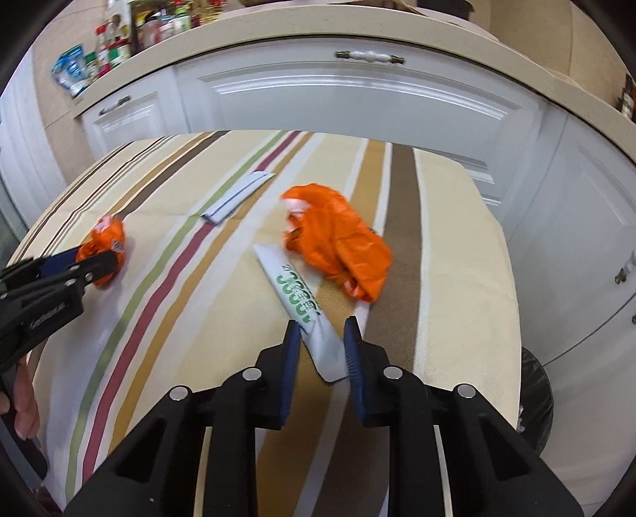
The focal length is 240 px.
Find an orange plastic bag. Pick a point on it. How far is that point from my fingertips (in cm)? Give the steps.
Where the fingertips would meet: pixel (323, 334), depth ≈ 12.9 cm
Orange plastic bag: pixel (332, 238), depth ≈ 12.0 cm
Forward = object depth - fingertip depth = 12.0 - 12.9 = -0.9 cm
Right of the fingertips ≈ 0.4 cm
Down from the fingertips ≈ -5.1 cm
Straight-line distance = √(forward² + right² + down²) = √((-0.9)² + 0.4² + (-5.1)²) = 5.2 cm
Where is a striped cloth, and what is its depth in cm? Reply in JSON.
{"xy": [190, 311], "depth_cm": 13.5}
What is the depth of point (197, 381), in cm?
10.7
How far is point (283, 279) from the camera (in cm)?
13.9
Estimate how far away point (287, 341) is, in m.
0.099
